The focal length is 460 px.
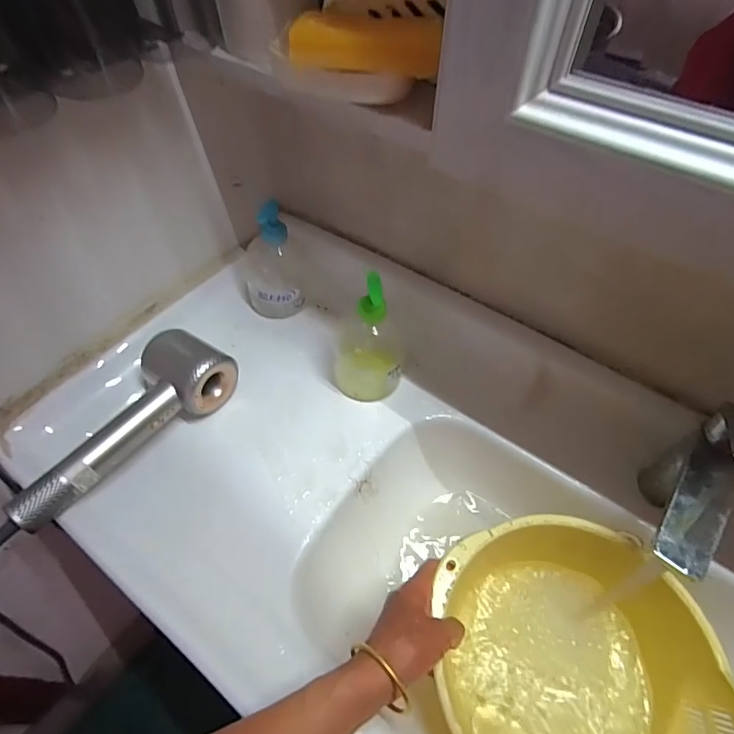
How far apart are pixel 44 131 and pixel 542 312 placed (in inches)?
21.11

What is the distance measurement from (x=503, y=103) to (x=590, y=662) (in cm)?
51.5

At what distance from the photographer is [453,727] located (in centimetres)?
36.1

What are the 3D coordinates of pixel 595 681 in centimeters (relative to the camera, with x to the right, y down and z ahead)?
(23.0, 31.6, 46.5)

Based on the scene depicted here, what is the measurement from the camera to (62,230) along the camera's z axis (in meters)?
0.473

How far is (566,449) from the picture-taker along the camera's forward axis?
537 millimetres

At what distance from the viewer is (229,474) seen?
510 mm

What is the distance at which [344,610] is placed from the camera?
486mm

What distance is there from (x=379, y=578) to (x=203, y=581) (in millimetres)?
200

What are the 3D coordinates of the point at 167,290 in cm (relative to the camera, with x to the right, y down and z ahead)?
(-26.1, -10.0, 60.5)

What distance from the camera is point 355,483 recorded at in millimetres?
516

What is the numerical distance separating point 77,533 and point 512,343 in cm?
50.8

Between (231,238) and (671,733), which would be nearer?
(671,733)

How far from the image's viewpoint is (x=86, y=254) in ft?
1.659

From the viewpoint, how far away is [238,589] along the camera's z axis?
1.452 feet

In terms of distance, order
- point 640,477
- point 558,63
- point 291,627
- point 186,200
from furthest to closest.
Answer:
point 186,200 → point 640,477 → point 291,627 → point 558,63

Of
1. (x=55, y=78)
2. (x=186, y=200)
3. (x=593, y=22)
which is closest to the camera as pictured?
(x=55, y=78)

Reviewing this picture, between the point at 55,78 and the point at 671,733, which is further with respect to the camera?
the point at 671,733

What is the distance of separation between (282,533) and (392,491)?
145mm

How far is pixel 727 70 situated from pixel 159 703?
1.545 meters

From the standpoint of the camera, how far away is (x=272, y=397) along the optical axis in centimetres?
58.0

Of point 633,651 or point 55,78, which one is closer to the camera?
point 55,78

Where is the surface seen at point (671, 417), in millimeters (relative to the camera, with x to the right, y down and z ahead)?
(326, 54, 495)
